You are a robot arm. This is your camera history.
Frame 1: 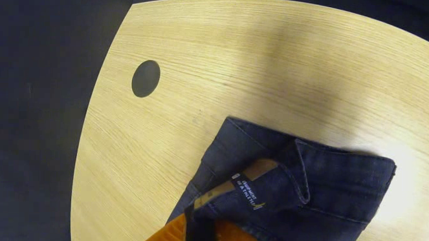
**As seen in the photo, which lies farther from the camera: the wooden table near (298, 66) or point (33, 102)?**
point (33, 102)

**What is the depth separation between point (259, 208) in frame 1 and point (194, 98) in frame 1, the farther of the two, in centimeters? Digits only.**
9.8

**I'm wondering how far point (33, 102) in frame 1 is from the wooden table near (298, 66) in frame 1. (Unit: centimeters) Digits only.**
37.0

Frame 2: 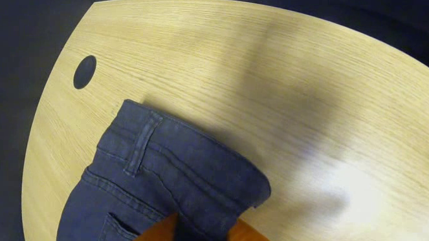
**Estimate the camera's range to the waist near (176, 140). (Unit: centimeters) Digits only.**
15.5

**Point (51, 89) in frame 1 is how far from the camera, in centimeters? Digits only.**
25.6

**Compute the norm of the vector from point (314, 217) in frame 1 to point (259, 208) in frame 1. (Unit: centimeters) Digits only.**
5.4

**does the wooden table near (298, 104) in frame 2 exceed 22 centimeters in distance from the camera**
no

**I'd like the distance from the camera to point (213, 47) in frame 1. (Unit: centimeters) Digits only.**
21.8

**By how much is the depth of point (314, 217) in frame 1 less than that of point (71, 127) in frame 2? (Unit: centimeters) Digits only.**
10.2

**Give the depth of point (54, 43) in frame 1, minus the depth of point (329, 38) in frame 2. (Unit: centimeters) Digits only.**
8.9

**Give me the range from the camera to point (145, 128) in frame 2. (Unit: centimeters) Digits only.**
16.8

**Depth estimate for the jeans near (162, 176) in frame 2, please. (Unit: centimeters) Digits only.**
15.0

